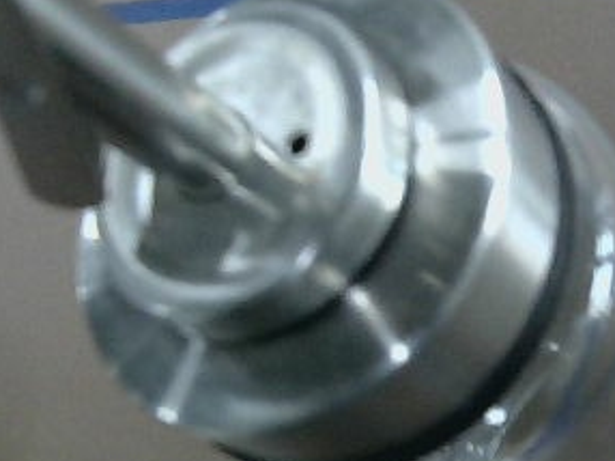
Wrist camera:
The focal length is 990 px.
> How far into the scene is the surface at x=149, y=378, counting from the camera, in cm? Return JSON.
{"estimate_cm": 9.9}
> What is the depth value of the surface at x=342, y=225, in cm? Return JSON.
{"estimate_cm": 8.8}
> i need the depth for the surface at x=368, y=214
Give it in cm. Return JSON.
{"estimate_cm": 8.8}
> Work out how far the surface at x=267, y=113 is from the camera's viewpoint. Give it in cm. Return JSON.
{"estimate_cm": 9.5}
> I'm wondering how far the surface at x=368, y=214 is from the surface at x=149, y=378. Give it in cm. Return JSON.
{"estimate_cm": 2.8}
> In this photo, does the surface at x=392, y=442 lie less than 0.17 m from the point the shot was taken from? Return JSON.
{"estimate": true}
